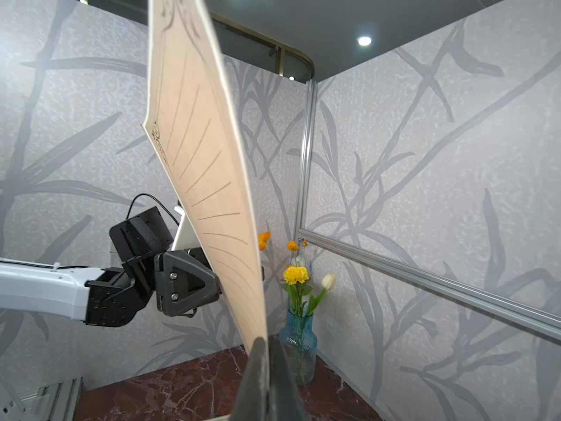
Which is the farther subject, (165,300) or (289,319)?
(289,319)

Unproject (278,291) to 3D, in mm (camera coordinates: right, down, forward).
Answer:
(-12, 313, 982)

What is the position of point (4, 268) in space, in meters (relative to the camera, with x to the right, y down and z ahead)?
(-0.353, 0.069, 0.279)

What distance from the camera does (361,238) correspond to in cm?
75.7

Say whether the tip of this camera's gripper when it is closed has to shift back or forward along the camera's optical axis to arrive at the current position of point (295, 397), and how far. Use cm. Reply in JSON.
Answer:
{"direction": "back", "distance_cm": 3.0}

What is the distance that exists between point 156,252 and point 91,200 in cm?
43.8

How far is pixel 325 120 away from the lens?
34.73 inches

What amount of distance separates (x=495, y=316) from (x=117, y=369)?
98.2 cm

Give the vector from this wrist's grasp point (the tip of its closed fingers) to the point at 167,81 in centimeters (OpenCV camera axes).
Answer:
(-4.6, -10.6, 1.0)

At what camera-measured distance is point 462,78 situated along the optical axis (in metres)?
0.548

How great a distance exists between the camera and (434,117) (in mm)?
594

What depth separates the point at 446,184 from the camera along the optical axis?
0.573 metres

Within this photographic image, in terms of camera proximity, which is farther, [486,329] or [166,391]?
[166,391]

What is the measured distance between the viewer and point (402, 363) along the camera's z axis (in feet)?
2.154

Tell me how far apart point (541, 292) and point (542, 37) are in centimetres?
42.5

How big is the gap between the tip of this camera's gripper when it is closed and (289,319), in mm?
708

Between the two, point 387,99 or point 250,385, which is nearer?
point 250,385

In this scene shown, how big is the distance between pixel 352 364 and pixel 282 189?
23.85 inches

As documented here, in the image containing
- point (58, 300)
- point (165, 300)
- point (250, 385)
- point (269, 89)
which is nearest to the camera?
point (250, 385)

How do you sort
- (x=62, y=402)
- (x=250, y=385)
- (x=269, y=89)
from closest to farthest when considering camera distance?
(x=250, y=385) → (x=62, y=402) → (x=269, y=89)

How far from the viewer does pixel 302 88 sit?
91.2 cm

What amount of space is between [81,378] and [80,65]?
0.790 m

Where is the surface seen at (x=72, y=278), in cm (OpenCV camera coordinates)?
(-28.7, 8.8, 30.7)

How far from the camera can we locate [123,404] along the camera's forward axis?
582 millimetres

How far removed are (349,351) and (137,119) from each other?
92.8cm

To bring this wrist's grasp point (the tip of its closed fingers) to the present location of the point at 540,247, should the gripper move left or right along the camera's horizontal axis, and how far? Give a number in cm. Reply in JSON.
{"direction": "right", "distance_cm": 47.4}

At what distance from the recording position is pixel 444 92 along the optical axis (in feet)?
1.892
